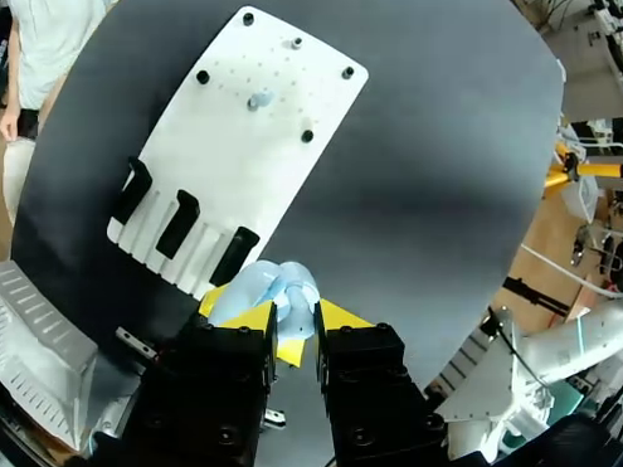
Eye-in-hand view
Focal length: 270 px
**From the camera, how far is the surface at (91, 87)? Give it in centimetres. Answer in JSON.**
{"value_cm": 19.8}

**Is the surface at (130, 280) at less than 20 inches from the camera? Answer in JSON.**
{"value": true}

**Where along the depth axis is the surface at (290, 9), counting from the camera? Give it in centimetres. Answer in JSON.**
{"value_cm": 21.6}

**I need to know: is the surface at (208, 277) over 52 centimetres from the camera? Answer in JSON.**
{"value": false}

